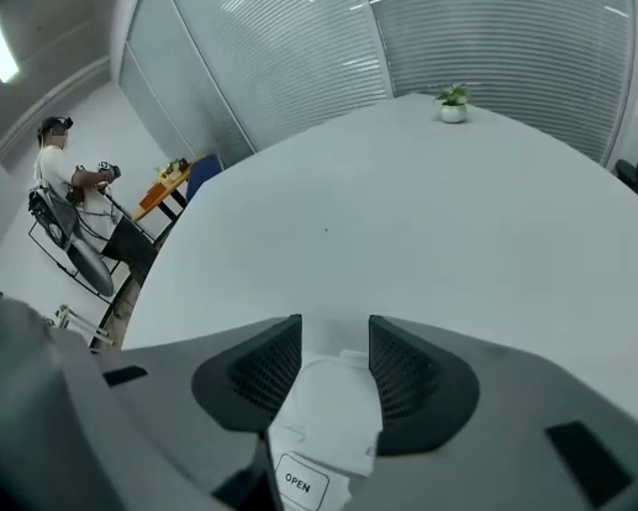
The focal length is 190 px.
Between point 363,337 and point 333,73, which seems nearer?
point 363,337

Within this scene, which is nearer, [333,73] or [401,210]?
[401,210]

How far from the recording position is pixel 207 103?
3.597 feet

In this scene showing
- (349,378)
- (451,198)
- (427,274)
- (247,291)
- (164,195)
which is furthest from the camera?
(164,195)

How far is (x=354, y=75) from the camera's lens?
0.588 m

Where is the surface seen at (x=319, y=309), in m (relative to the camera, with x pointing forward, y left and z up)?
(0.193, 0.000, -0.056)

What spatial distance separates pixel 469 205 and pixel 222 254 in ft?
1.286

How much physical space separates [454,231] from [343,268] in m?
0.132

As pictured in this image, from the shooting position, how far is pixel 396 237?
0.202 m

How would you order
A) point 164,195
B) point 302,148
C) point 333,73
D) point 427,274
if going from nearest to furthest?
1. point 427,274
2. point 302,148
3. point 333,73
4. point 164,195

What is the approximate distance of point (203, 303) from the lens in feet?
0.895

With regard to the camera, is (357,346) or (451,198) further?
(451,198)

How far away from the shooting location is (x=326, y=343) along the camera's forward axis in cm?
16.9

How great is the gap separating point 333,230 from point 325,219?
0.031 metres

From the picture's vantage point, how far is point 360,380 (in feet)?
0.453

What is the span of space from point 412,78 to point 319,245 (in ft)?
2.679

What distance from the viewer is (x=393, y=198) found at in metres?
0.238

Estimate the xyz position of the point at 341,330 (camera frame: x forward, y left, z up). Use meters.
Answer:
(0.171, -0.020, -0.070)

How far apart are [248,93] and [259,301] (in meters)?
1.326

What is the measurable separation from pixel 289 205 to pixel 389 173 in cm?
18.4

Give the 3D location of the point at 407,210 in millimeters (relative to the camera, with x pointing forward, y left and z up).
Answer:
(216, -113, 56)

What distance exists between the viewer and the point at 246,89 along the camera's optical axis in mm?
876

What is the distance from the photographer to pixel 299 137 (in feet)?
1.889
